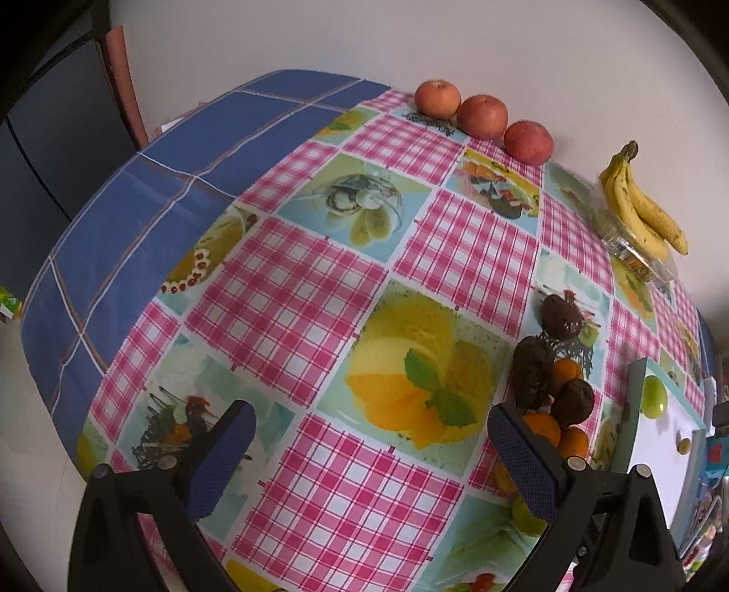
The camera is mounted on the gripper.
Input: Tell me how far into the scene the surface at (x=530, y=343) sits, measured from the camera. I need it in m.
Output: 0.18 meters from the camera.
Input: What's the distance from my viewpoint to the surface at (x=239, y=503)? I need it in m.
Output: Maybe 0.14 meters.
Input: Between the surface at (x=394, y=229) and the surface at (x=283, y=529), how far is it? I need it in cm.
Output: About 25 centimeters apart.
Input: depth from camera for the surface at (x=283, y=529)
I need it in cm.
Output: Close to 14 centimeters.
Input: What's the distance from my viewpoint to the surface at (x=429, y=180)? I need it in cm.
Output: Approximately 27 centimeters.
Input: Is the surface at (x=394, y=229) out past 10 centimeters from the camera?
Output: Yes.
